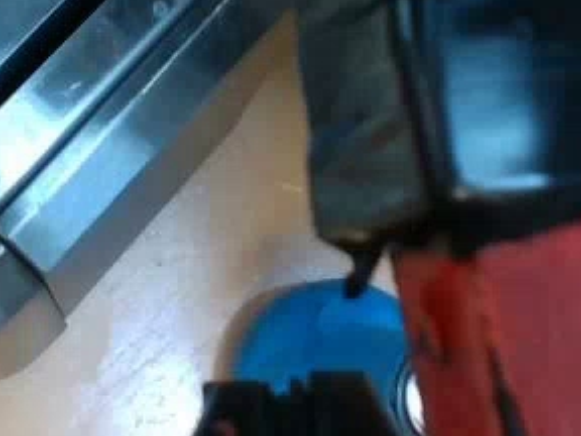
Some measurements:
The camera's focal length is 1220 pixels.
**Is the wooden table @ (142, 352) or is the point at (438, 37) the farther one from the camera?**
The wooden table @ (142, 352) is the farther one.

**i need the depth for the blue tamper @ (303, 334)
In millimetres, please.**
Roughly 264 millimetres.

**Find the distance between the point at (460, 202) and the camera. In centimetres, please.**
9.1 centimetres or so.

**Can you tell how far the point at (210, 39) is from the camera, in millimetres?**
The depth is 229 millimetres.

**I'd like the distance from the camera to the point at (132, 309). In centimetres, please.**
27.1 centimetres from the camera.

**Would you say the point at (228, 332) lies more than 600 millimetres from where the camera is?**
no

